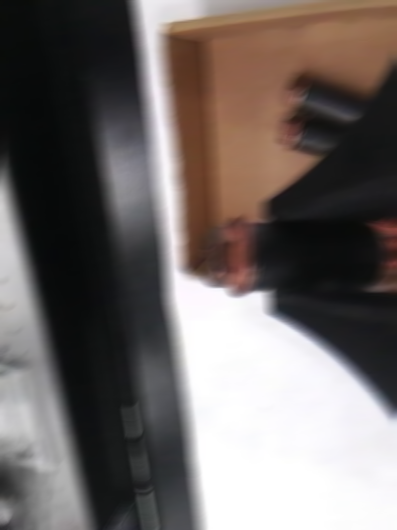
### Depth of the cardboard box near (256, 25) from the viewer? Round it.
Looks like 23 cm.

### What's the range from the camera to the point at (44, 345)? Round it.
About 37 cm from the camera.

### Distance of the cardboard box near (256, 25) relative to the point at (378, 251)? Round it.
It's about 18 cm.

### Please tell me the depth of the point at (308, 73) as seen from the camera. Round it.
I'd estimate 25 cm.

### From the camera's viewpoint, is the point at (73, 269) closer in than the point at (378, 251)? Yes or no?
no

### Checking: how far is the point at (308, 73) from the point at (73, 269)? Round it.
About 24 cm apart.

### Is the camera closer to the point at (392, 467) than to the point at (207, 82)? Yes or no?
no

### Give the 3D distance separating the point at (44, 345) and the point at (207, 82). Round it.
Somewhere around 25 cm.

